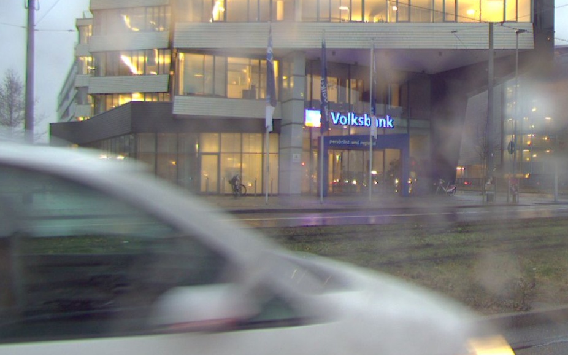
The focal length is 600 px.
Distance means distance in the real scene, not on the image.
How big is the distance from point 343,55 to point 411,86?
871 cm

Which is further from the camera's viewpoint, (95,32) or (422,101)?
(95,32)

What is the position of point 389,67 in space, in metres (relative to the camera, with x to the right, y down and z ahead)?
(7.40, -7.36, 41.38)

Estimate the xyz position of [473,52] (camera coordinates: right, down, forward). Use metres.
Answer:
(11.49, -7.33, 35.29)

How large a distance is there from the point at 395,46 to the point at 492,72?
6.85 metres

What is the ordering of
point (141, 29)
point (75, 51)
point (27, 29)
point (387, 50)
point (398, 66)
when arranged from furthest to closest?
1. point (75, 51)
2. point (141, 29)
3. point (398, 66)
4. point (387, 50)
5. point (27, 29)

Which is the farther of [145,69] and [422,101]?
[145,69]

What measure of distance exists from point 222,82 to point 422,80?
15.0 m

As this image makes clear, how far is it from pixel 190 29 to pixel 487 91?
17.6 meters

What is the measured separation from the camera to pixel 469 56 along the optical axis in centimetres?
3664

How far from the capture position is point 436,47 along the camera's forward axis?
34.3 metres

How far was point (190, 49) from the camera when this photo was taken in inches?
1471

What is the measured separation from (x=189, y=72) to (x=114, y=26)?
2334 cm

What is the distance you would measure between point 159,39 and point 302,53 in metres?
23.3

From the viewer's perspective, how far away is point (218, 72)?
1487 inches

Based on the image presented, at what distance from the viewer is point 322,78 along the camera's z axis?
25.3 m

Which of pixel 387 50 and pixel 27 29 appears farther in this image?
pixel 387 50

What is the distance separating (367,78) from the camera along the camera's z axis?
2656 cm

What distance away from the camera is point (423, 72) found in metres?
42.2

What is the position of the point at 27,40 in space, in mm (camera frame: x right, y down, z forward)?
(-9848, -5196, 26093)

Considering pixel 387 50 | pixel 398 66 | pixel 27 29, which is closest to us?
pixel 27 29

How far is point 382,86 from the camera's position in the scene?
133 ft

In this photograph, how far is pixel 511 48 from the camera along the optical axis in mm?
33741
